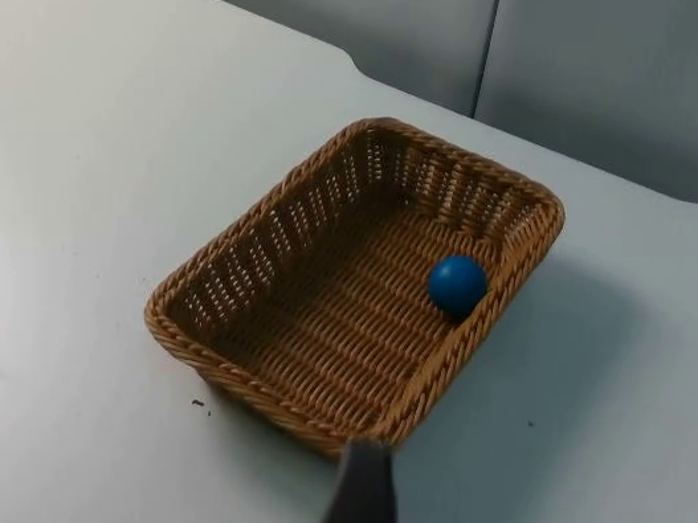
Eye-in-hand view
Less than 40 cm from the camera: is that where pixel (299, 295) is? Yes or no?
No

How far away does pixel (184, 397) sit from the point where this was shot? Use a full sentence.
The distance between the lens and pixel (184, 397) is 54.7 cm.

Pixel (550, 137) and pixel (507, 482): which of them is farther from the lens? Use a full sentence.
Of the pair pixel (550, 137) and pixel (507, 482), the one farther out is pixel (550, 137).

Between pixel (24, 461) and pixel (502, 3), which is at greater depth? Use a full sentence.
Checking pixel (24, 461) against pixel (502, 3), the farther from the camera turns out to be pixel (502, 3).

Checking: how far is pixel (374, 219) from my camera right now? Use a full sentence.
The camera sees pixel (374, 219) at a depth of 67.2 cm.

